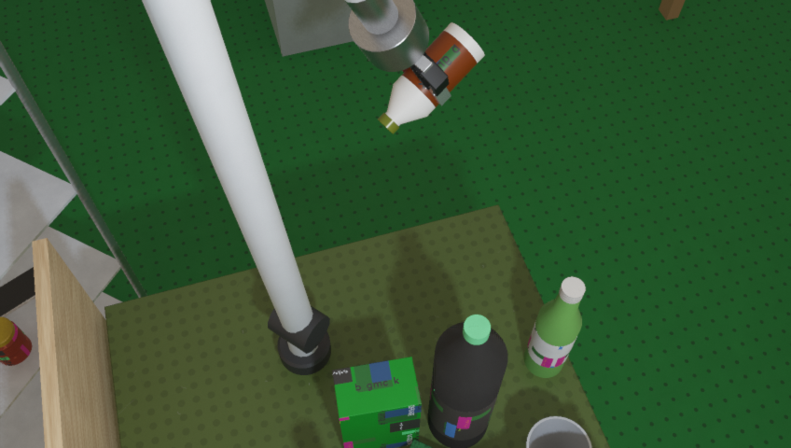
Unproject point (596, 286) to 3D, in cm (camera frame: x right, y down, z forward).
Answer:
(52.8, 16.3, 202.7)

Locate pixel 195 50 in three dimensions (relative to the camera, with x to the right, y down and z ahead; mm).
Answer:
(-149, -129, 575)

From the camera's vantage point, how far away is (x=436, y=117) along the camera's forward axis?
2.340m

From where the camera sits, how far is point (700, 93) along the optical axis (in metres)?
2.393

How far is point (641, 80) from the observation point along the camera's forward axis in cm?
242.2

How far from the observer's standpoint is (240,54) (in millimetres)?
2480

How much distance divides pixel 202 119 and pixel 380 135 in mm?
1667

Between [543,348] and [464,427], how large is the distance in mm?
162

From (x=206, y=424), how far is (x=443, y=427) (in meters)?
0.347

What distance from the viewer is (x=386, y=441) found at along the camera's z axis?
1.064 metres

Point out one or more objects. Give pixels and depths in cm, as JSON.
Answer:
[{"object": "bottle", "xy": [465, 382], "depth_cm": 89.7}]

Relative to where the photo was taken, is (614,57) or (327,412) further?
(614,57)

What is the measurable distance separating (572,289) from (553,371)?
0.695 feet

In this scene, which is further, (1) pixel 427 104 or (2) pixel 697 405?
(2) pixel 697 405

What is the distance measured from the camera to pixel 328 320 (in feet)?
3.594

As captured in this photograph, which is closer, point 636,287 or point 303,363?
point 303,363

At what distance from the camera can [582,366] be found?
1.905 meters

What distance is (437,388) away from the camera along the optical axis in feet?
3.147
